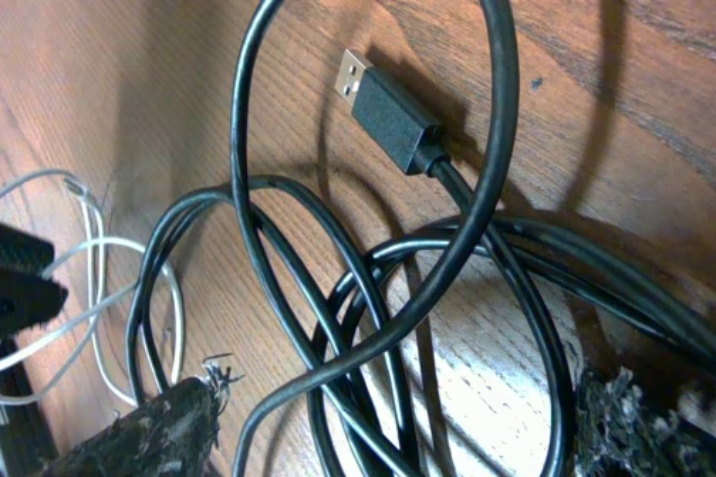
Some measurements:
**Question:** To get my fingers lined up with the plug, which way and how far do I move sideways (cm)? Return JSON. Count left as positive.
**Answer:** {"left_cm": -0.3}

**Question:** How much up-down offset separates the plug from the TCP's approach line in the tool frame (cm)? Return JSON. Count up as positive.
**Answer:** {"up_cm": 5.4}

**Question:** What distance along the pointing axis separates the jaws from the plug (cm)? Return JSON.
**Answer:** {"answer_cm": 4.5}

